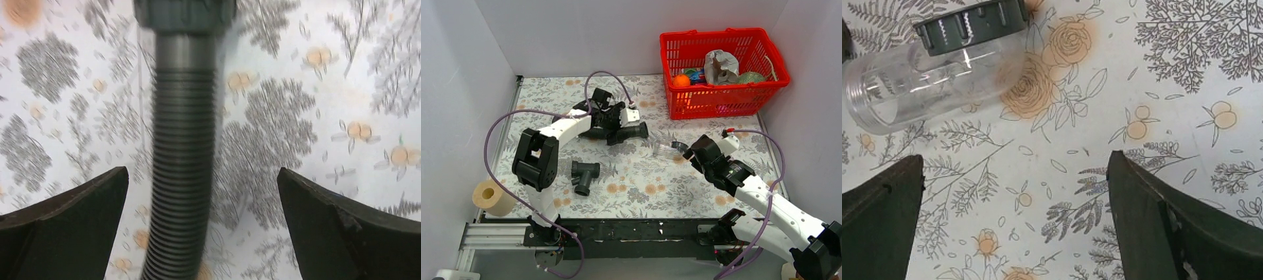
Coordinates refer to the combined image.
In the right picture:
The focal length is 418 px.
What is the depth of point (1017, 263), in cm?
28.9
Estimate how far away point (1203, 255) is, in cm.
7.4
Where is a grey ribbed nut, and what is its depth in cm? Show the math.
Position in the image: (972, 28)
Edge pixels: (921, 40), (1026, 10)
Span in pixels = sqrt((1026 - 921)**2 + (40 - 10)**2) = 109 px
True span ~ 6.3 cm
Depth = focal length * true span / span in pixels = 418 * 6.3 / 109 = 24.2 cm
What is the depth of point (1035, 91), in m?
0.272
